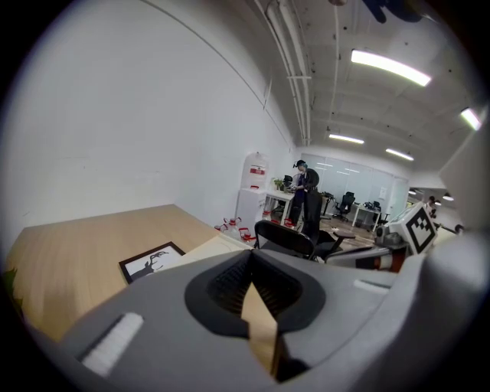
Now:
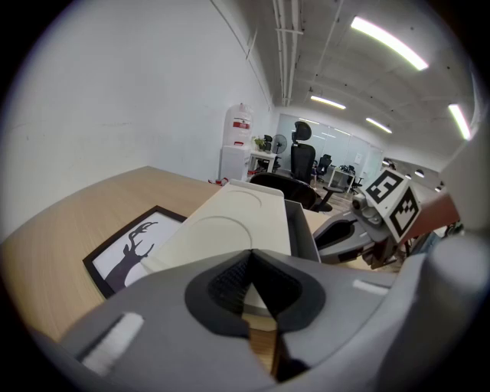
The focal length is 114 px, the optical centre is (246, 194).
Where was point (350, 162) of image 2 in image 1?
[375, 198]
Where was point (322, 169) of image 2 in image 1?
[346, 207]
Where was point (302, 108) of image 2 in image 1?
[322, 147]
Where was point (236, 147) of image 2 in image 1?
[251, 190]
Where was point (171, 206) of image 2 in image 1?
[180, 244]
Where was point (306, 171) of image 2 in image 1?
[315, 217]
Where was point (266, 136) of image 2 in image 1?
[286, 176]
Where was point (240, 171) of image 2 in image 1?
[254, 212]
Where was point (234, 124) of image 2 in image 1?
[251, 170]
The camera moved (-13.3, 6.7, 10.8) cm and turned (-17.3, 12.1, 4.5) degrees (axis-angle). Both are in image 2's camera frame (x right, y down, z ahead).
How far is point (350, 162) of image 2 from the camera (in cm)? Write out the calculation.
In image 1: (375, 198)
Lens distortion: too large to triangulate
Depth by eye ≈ 366.5 cm
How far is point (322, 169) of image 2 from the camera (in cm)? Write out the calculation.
In image 1: (346, 207)
Lens distortion: too large to triangulate
Depth by eye ≈ 385.0 cm
